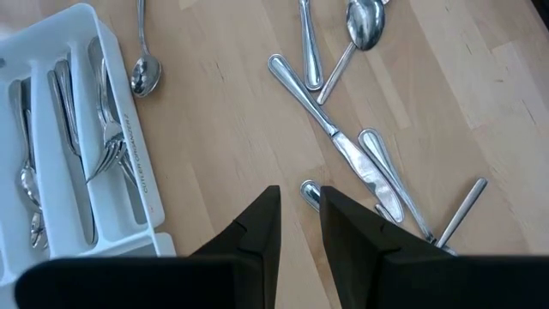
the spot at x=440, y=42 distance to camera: 11.2 inches.
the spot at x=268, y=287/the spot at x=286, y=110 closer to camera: The spot at x=268, y=287.
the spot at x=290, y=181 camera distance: 11.7 inches.
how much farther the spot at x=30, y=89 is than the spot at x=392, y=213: 3.3 inches.
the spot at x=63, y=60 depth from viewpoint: 13.7 inches.
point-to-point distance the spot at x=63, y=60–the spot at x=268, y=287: 16.1 inches.
